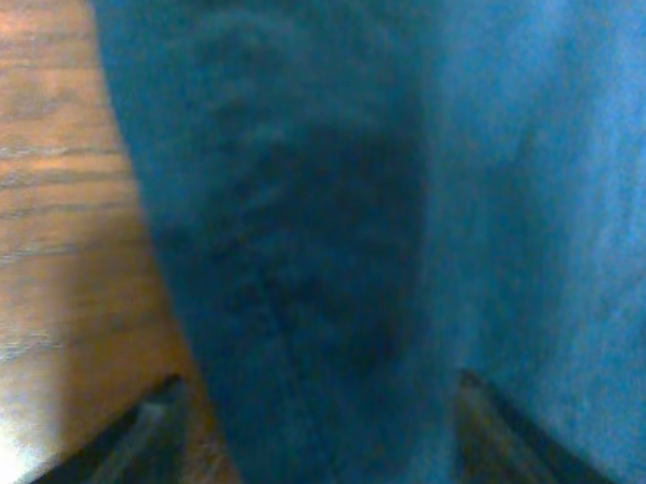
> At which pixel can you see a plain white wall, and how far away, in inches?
I don't see any plain white wall in this image.
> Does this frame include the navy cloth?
Yep
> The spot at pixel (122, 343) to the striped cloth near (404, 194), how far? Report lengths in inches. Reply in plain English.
No striped cloth in view, so I can't say.
